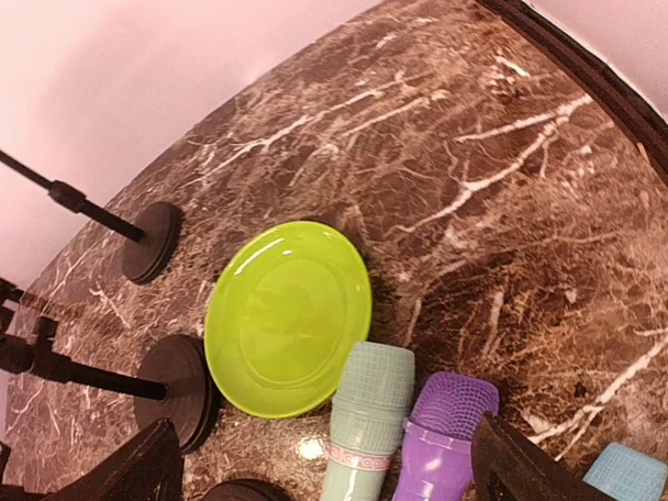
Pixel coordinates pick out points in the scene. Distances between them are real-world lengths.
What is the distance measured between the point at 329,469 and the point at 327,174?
0.776 feet

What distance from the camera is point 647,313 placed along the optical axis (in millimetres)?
162

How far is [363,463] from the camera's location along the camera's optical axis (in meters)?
0.178

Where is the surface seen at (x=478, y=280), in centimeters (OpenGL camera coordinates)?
(9.1, -1.9, -22.6)

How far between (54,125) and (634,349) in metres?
0.717

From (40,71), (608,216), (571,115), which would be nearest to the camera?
(608,216)

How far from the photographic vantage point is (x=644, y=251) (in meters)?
0.175

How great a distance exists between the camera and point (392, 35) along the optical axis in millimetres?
370

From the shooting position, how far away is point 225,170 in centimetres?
41.3

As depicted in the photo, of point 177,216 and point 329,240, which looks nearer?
point 329,240

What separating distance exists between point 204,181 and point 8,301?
2.563 feet

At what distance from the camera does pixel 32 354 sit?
0.192 metres

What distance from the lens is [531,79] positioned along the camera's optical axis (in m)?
0.261

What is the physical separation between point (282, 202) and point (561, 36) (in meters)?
0.342

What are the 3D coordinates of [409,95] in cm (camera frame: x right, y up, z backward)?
(6.9, 14.1, -31.9)

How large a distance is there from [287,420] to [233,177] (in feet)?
0.861

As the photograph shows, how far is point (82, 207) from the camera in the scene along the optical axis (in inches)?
13.57

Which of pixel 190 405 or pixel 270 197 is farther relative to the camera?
pixel 270 197

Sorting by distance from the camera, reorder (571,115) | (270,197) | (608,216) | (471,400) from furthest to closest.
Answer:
(270,197) → (571,115) → (608,216) → (471,400)

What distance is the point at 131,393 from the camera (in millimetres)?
266

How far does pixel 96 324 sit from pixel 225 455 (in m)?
0.308

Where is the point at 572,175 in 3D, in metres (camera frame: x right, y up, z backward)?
(0.162, 0.051, -0.217)
